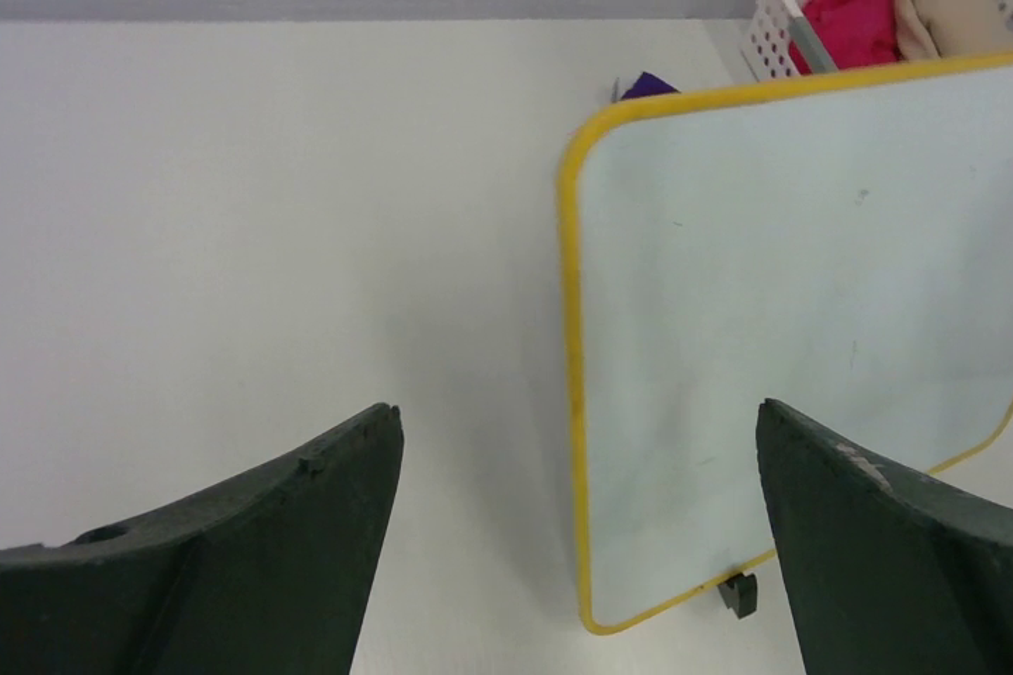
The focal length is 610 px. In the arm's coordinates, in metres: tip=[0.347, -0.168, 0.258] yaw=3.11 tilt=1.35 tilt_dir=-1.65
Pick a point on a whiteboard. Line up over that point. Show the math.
Whiteboard: at (826, 242)
Going straight down, the gripper lands at: (493, 548)
Offset right in the image ≈ 0.116 m
Offset up in the image ≈ 0.100 m
Image right, in the arm's axes = (cos(yaw), sin(yaw)) = (cos(3.11), sin(3.11)) = (-1.000, 0.032)
Image up, in the arm's axes = (-sin(yaw), cos(yaw)) = (-0.032, -1.000)
Move = offset right * image right + offset up * image up = 0.116 * (-1.000, 0.032) + 0.100 * (-0.032, -1.000) = (-0.119, -0.096) m
Goal = tip + move = (0.347, -0.168) + (-0.119, -0.096) = (0.228, -0.264) m
Length of the move = sqrt((-0.119)^2 + (-0.096)^2) = 0.153 m
Lined up to begin with (within 0.02 m)? 0.153 >= 0.02, so no
